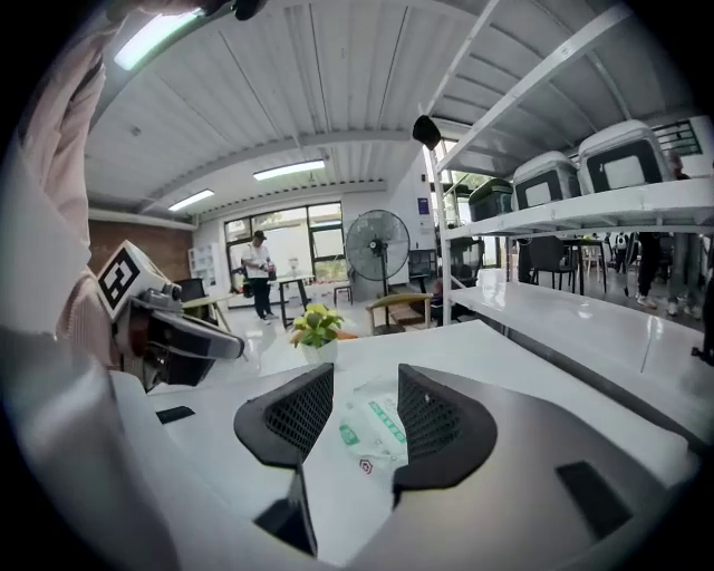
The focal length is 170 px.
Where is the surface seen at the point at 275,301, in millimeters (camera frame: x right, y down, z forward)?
(-2367, 473, 4118)

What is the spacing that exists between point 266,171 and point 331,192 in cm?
195.0

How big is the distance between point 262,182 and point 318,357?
169.49 inches

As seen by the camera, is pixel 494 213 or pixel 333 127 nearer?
pixel 494 213

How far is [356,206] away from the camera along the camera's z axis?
414.1 centimetres

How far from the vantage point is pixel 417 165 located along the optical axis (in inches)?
159.76

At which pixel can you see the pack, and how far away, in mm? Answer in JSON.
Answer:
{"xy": [374, 427], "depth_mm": 182}

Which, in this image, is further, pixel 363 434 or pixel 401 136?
pixel 401 136

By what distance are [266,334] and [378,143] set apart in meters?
3.772

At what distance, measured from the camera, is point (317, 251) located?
4407 mm

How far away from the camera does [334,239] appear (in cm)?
440.5

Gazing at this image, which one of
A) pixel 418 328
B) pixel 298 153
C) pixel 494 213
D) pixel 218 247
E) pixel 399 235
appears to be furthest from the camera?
pixel 218 247

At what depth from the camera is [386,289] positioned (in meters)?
1.947

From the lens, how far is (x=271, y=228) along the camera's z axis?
13.710 feet

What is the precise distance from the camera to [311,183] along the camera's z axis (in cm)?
367.9

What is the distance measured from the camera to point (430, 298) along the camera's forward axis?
913mm

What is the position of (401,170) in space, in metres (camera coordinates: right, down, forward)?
(0.741, -2.335, 3.036)

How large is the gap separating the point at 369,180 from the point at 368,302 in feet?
10.032
